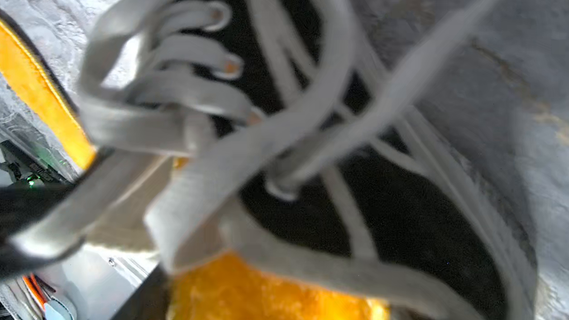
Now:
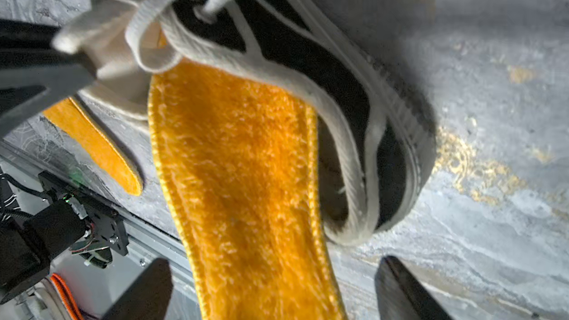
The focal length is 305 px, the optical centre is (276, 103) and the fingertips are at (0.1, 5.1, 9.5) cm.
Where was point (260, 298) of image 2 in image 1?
out of view
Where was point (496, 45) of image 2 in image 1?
out of view
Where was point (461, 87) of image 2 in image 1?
[568, 231]
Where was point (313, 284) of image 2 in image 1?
out of view
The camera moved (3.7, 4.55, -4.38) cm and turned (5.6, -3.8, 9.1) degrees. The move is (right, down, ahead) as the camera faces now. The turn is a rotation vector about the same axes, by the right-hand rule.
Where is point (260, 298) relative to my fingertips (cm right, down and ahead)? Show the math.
Same point in image 1: out of view, so can't triangulate
Estimated depth ≈ 12.1 cm
Right of the camera ≈ -0.6 cm
Down from the camera ≈ 7.3 cm
From the fingertips = (right, down, depth) - fingertips = (-0.6, 7.3, 12.1) - (0.1, 5.1, 9.5) = (-0.7, 2.2, 2.6) cm
Between the fingers? no
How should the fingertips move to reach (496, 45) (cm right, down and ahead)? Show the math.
Same point in image 1: out of view, so can't triangulate
Estimated depth ≈ 13.7 cm
Right of the camera ≈ 9.9 cm
Down from the camera ≈ -2.4 cm
From the fingertips = (right, down, depth) - fingertips = (9.9, -2.4, 13.7) - (0.1, 5.1, 9.5) = (9.8, -7.5, 4.2) cm
Between the fingers? no
